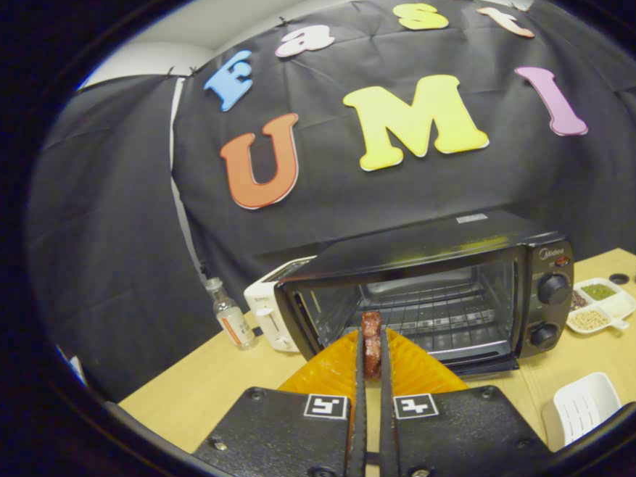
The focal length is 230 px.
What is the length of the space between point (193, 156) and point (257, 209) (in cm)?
45.9

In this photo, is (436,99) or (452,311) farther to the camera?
(436,99)

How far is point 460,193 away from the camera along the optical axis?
0.50 meters

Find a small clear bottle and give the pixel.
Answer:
(230, 315)

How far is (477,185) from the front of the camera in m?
0.47

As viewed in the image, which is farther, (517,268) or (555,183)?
(555,183)

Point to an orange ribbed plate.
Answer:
(411, 370)

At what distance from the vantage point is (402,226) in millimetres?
578

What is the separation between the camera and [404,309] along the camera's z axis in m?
0.39

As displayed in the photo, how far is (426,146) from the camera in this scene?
0.51 metres

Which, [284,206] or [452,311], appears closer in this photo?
[452,311]

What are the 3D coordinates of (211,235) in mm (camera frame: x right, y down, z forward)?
(-435, -15, 870)

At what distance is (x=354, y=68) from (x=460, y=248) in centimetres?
71.1

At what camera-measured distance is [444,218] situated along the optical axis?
52.5 cm

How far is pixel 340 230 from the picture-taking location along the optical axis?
2.134 ft

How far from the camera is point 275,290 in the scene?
28.4 centimetres

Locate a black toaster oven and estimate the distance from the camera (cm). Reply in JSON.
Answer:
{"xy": [439, 294], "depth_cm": 38.6}

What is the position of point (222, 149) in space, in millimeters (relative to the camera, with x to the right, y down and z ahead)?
(-390, -379, 783)

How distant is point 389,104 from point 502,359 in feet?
2.31

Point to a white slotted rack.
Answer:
(586, 407)

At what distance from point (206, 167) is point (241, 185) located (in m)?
0.24

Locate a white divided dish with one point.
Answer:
[618,305]

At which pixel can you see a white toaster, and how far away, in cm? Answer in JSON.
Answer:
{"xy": [270, 309], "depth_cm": 39.0}
